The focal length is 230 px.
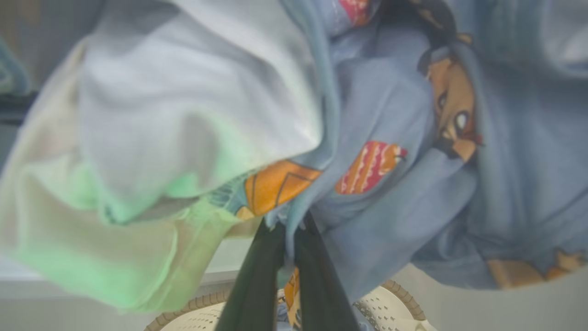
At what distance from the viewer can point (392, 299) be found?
21.7 cm

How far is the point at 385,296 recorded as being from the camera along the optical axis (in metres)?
0.220

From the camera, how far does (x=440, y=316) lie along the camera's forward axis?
1.082 feet
